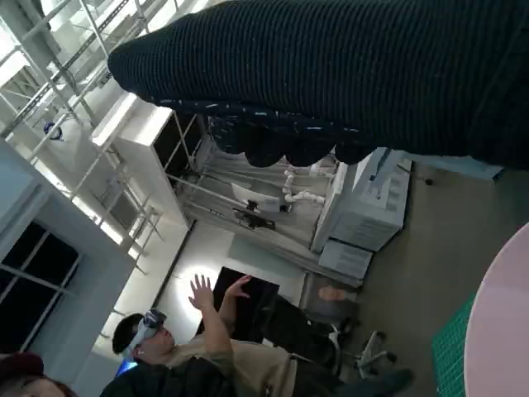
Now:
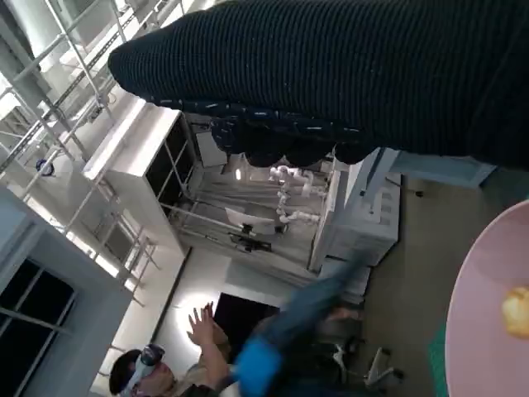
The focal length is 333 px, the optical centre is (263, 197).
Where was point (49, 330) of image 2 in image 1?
[53, 291]
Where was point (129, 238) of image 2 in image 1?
[134, 207]
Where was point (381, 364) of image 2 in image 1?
[375, 346]
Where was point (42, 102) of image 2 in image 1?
[51, 64]
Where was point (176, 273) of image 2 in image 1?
[179, 244]
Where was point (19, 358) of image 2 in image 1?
[25, 315]
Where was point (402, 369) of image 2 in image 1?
[395, 353]
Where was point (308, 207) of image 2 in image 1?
[315, 187]
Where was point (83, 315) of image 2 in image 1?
[87, 279]
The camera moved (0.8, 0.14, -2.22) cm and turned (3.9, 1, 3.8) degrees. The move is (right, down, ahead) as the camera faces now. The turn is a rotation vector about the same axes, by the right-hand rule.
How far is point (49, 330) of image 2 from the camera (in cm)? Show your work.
Same point in image 1: (53, 291)
Lens distortion: small
Corrected for the turn = (53, 291) rotated by (-3.9, -1, -3.8) degrees = (47, 332)
Disparity in x = 47 - 49 = -2 px, too small to triangulate
Estimated depth ≈ 310.1 cm
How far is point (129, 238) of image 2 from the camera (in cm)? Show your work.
Same point in image 1: (134, 207)
Lens distortion: small
Corrected for the turn = (134, 207) rotated by (-3.9, -1, -3.8) degrees = (128, 239)
Disparity in x = 128 - 129 = -1 px, too small to triangulate
Estimated depth ≈ 423.8 cm
